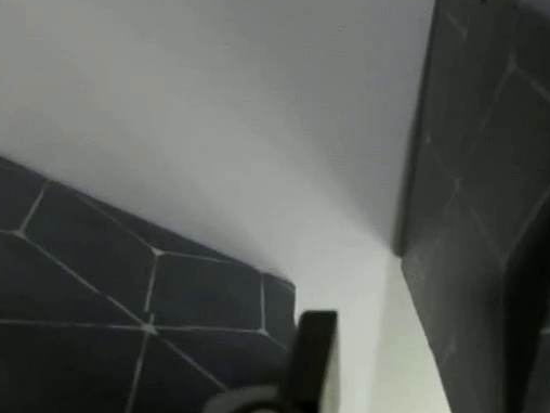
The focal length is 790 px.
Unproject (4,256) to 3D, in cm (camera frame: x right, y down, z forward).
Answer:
(-7.0, 1.4, 22.1)

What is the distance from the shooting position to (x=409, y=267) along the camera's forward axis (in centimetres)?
27.0

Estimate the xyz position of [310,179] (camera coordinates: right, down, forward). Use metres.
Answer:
(0.013, -0.009, 0.276)

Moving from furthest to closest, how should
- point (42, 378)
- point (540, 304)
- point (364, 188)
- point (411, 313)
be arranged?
point (411, 313), point (364, 188), point (42, 378), point (540, 304)

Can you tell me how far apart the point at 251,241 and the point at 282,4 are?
0.270 feet

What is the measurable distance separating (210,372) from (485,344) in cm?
7.9

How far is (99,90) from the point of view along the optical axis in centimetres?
26.2

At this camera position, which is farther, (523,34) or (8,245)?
(8,245)

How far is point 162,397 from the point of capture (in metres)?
0.201

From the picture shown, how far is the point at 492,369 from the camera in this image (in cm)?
17.1

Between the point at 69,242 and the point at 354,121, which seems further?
the point at 354,121

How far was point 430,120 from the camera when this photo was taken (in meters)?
0.249

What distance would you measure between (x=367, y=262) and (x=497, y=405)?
126 mm

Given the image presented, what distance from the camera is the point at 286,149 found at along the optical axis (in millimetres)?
270

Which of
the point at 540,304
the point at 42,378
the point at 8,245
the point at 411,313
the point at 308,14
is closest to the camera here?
the point at 540,304

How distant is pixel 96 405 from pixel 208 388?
0.033m

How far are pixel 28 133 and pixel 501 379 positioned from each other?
17.3cm

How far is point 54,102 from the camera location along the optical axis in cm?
26.4

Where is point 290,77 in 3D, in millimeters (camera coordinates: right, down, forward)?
(6, -41, 261)

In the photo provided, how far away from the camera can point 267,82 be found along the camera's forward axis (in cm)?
26.1

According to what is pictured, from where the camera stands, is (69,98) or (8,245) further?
(69,98)

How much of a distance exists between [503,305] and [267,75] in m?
0.124

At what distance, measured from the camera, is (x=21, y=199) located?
25.1 centimetres
